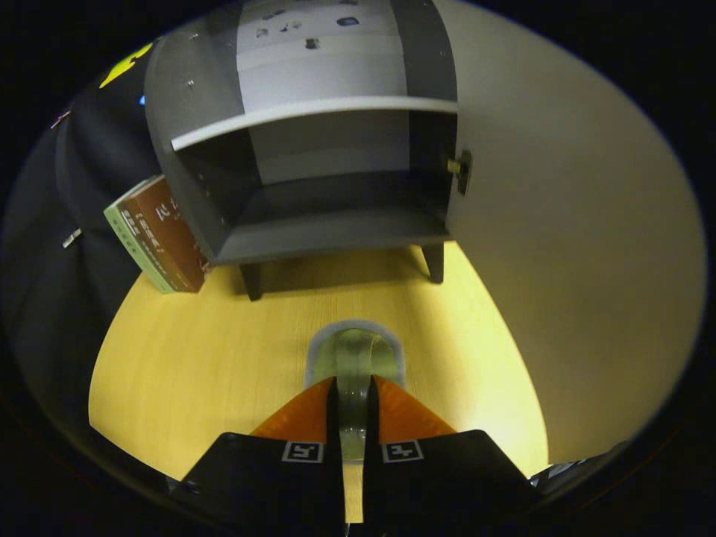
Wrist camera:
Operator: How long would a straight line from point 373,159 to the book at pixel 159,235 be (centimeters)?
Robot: Approximately 51.4 cm
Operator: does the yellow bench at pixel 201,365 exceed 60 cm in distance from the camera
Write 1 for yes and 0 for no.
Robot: 0
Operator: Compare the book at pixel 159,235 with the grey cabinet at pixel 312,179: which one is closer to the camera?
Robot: The book
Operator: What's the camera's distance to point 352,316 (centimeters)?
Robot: Approximately 39.6 cm
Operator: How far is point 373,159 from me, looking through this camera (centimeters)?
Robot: Approximately 55.0 cm
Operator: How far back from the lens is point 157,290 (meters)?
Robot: Approximately 0.500 m
